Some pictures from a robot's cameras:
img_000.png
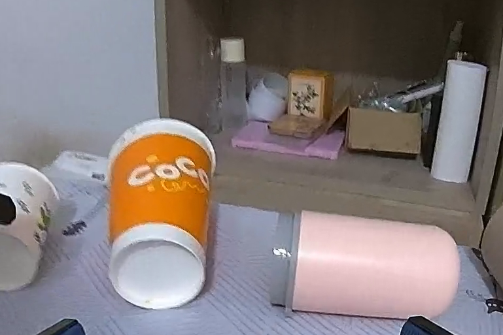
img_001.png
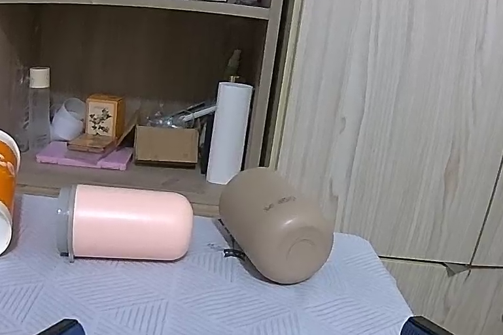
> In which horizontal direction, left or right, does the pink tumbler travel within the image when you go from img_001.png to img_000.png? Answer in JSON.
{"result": "right"}
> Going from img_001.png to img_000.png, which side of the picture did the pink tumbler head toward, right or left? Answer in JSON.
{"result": "right"}
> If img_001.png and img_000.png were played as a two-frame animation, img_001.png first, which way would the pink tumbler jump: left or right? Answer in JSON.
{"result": "right"}
